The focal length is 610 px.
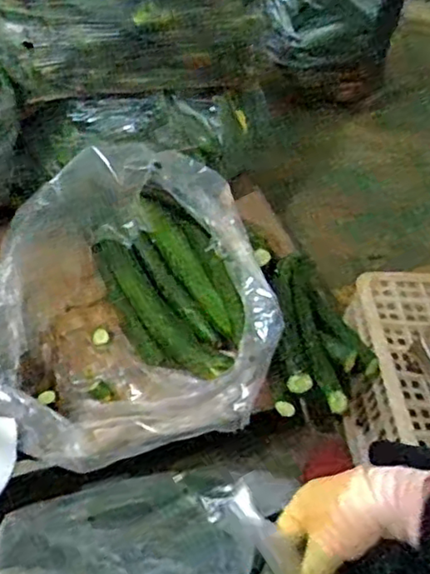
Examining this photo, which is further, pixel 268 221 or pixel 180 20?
pixel 268 221

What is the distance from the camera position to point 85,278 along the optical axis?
1.012 meters

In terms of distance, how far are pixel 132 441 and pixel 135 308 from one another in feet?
0.713

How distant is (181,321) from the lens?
92.7 cm

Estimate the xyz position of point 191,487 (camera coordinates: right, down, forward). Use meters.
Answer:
(-0.032, 0.258, 0.815)

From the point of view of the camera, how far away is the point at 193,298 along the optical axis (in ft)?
3.164

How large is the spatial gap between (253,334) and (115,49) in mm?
495

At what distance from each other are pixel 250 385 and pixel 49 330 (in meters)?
0.322

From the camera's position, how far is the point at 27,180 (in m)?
1.010

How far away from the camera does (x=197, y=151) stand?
1004 mm

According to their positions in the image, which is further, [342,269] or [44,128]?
[342,269]

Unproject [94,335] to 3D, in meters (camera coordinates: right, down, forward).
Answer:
(-0.181, 0.072, 0.910)

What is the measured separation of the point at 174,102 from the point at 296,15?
2.257 feet

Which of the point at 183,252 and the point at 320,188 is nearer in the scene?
the point at 183,252

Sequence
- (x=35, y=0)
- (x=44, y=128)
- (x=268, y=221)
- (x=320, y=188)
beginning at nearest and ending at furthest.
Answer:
(x=35, y=0), (x=44, y=128), (x=268, y=221), (x=320, y=188)

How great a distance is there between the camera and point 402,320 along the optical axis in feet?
3.391

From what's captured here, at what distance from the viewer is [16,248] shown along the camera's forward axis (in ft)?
2.844

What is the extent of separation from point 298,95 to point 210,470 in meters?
1.050

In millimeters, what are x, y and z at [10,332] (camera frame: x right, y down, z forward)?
(-298, 67, 873)

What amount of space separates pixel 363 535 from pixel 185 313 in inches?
20.24

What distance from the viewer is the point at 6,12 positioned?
3.000ft

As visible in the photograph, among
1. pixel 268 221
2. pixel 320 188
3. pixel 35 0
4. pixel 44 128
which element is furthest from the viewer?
pixel 320 188

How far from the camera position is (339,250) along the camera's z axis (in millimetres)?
1721
